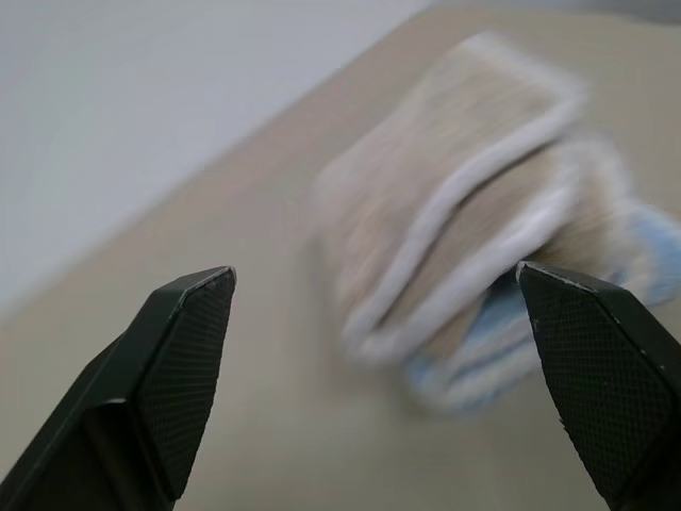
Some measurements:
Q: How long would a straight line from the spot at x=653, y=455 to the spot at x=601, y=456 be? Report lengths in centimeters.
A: 1.2 centimeters
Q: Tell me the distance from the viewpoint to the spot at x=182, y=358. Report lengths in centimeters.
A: 7.0 centimeters
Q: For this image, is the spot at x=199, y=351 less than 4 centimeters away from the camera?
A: no
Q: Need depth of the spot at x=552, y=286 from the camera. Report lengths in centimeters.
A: 8.9 centimeters
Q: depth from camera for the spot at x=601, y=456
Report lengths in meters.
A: 0.072 meters
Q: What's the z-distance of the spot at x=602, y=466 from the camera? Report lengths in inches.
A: 2.8 inches
